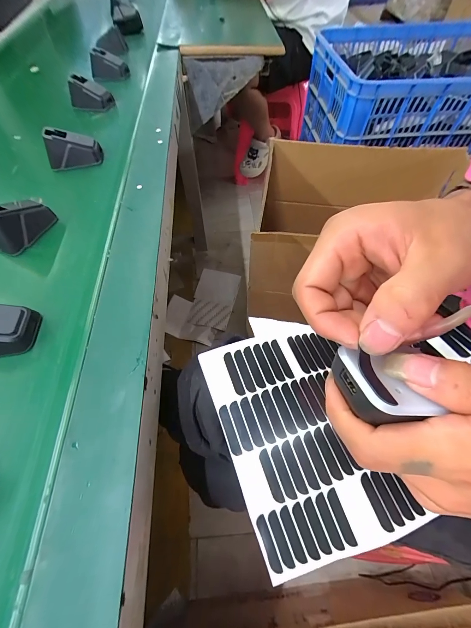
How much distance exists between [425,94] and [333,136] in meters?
0.199

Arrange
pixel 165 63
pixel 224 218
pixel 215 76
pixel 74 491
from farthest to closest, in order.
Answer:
pixel 224 218, pixel 215 76, pixel 165 63, pixel 74 491

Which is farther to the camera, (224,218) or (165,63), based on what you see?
(224,218)

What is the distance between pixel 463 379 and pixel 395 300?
4.5 cm

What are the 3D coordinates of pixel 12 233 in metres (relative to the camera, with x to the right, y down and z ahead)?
(-0.237, -0.086, 0.290)

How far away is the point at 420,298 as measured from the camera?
11.8 centimetres

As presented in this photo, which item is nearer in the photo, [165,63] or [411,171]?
[165,63]

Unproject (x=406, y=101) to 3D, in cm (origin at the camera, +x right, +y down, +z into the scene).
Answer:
(38.6, -47.8, 61.3)

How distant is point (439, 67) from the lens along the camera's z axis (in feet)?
2.392

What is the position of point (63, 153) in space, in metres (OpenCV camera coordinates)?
(-0.236, -0.219, 0.372)

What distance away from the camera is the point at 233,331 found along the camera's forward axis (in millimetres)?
1131

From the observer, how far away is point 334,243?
0.142 m

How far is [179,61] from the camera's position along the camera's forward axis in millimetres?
636

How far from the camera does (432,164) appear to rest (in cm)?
69.8

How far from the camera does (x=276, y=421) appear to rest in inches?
8.39

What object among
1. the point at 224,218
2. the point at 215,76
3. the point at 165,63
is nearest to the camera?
the point at 165,63

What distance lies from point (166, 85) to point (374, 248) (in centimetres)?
60.5

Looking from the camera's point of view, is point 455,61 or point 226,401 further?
point 455,61

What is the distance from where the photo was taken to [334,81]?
675 millimetres

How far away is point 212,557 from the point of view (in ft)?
2.558

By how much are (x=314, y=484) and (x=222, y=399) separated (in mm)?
89

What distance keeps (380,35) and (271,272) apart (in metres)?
0.811

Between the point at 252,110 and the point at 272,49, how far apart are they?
1.642ft
